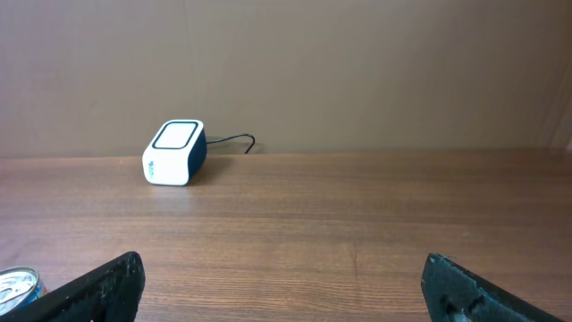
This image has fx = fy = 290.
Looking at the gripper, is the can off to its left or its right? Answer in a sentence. I'm going with left.
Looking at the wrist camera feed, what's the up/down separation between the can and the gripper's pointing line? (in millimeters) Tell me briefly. 167 mm down relative to the gripper axis.
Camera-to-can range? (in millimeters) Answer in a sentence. It's about 290 mm away.
